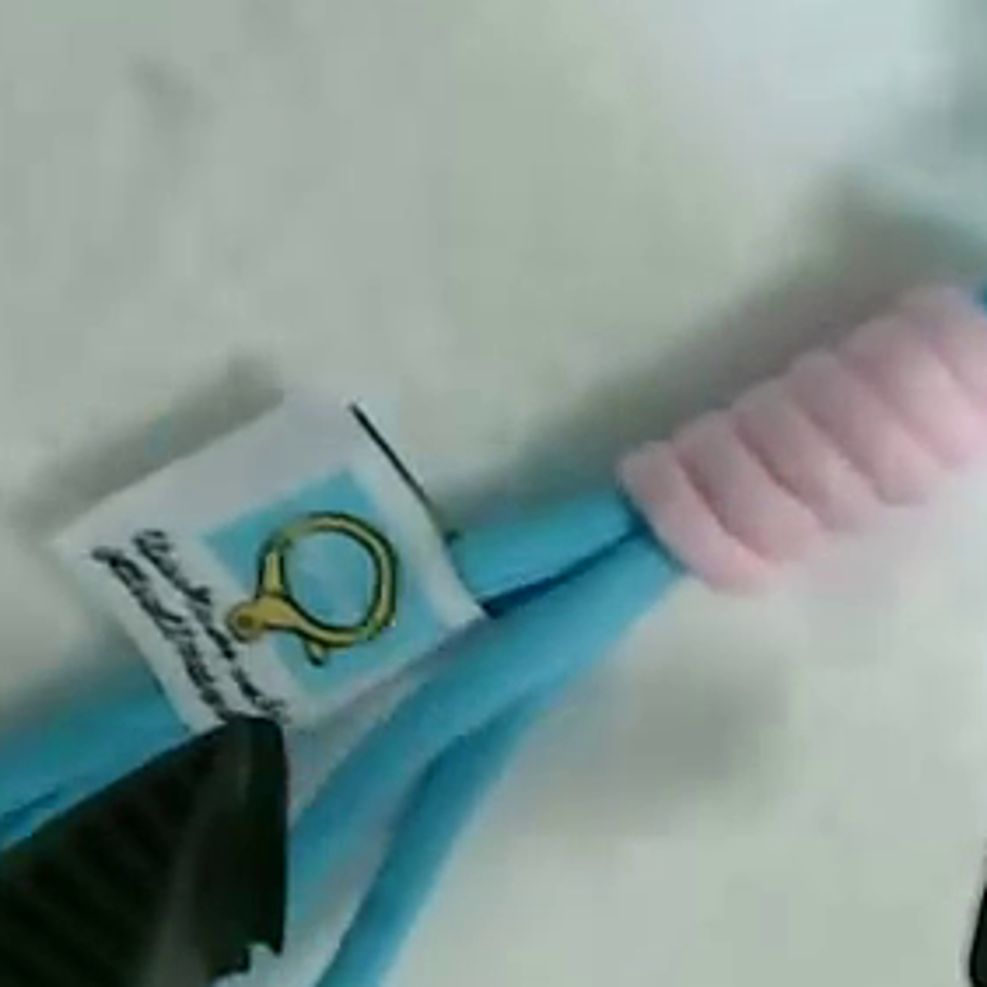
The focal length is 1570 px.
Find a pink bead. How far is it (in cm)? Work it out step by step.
Position in the image: (831, 435)
Edge pixels: (792, 364), (880, 516)
Size in the image = √((880 − 792)² + (516 − 364)²) = 176 px
Actual size ≈ 1.6 cm
Depth = focal length × actual size ÷ size in the image = 1570 × 1.6 ÷ 176 = 14.3 cm
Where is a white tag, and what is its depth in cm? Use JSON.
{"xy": [271, 572], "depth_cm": 15.4}
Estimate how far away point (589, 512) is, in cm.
14.8
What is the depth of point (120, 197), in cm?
14.3
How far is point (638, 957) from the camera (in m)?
0.161
